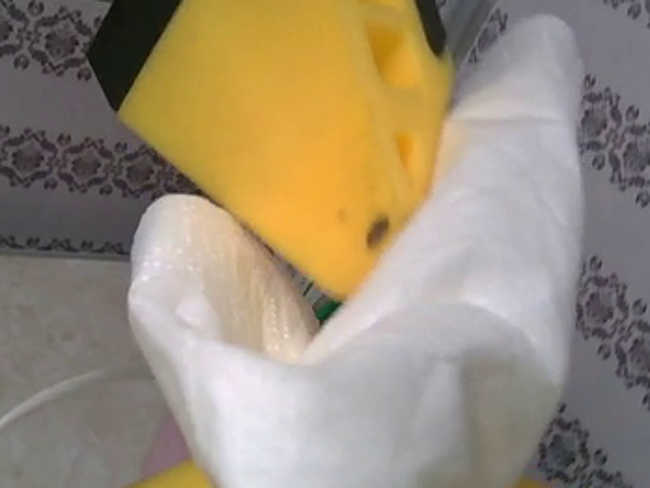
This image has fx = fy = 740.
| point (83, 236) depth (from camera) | 32.7 inches |
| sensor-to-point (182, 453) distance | 21.4 inches |
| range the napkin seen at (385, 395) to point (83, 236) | 32.2 inches |
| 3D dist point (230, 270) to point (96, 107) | 27.2 inches |
